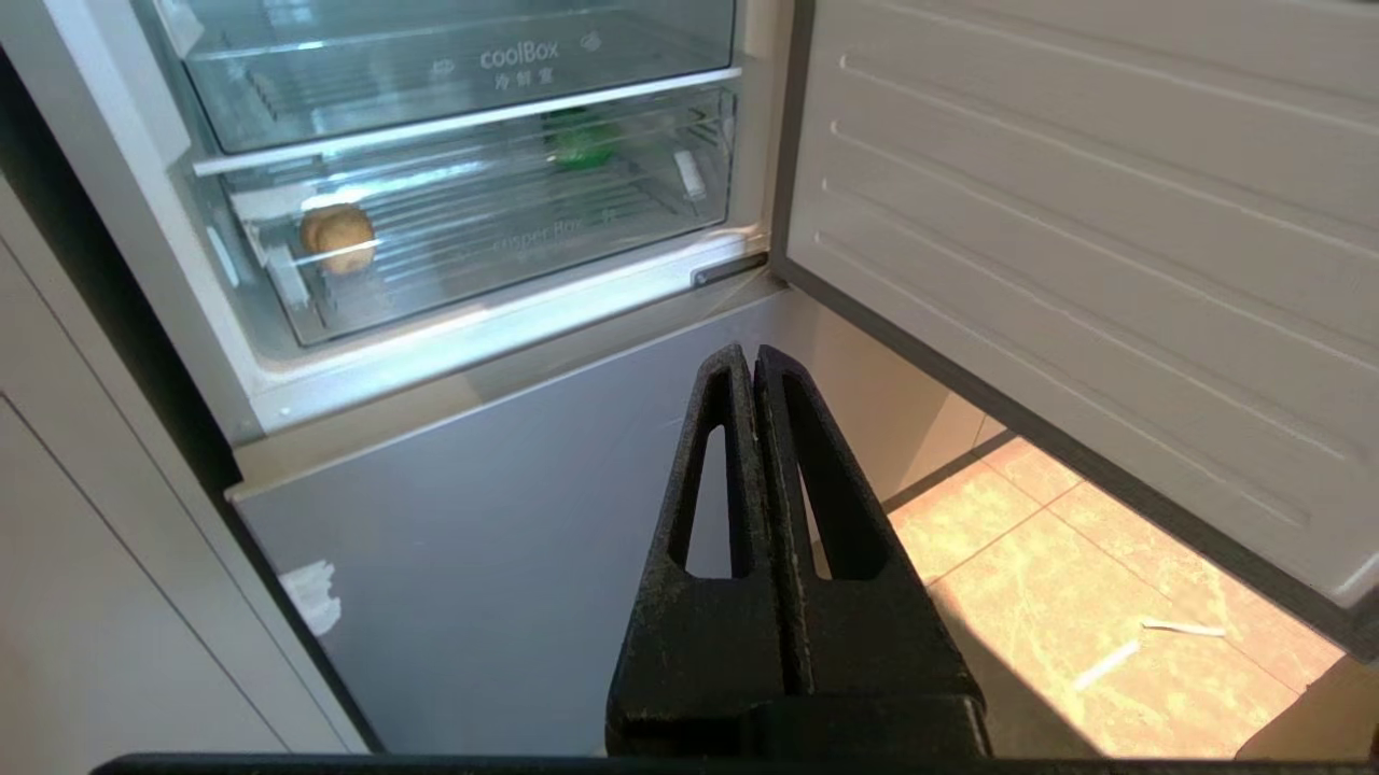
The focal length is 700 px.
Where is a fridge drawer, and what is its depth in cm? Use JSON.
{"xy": [308, 68], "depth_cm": 49.3}
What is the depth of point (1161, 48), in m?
0.40
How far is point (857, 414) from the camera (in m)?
1.14
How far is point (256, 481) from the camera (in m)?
0.55
